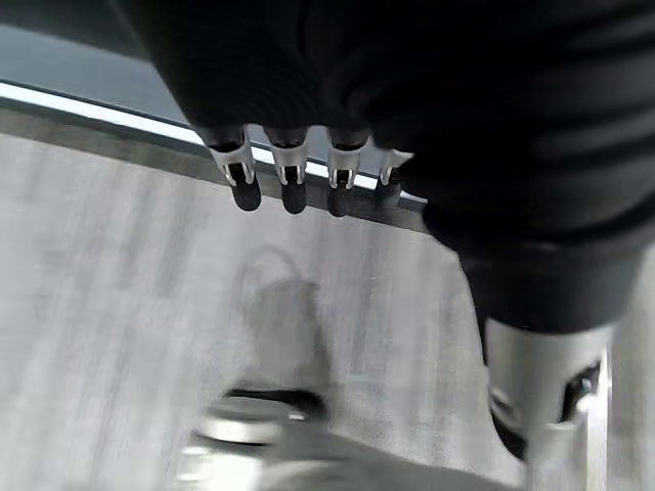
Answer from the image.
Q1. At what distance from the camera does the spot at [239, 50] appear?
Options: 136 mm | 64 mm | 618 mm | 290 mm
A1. 64 mm

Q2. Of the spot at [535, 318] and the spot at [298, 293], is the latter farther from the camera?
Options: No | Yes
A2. Yes

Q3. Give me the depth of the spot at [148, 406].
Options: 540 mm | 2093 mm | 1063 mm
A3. 540 mm

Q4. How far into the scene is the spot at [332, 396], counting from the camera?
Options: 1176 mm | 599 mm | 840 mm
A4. 599 mm

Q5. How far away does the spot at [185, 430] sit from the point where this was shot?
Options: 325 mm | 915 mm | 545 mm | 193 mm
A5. 545 mm

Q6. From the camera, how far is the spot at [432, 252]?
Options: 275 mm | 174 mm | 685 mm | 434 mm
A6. 685 mm

